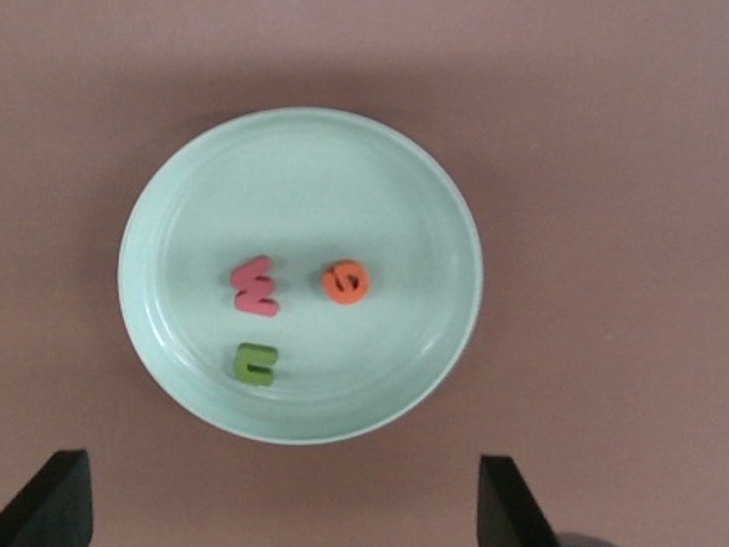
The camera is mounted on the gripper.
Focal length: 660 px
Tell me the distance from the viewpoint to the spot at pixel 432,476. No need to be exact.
18 inches.

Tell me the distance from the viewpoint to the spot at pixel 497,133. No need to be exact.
14 inches.

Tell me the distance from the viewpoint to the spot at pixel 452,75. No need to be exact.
14 inches.

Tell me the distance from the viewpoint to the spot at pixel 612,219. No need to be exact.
15 inches.

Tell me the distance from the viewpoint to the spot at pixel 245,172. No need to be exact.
14 inches.

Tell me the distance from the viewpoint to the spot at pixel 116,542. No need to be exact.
17 inches.

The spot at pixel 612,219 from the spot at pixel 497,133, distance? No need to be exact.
4 inches.

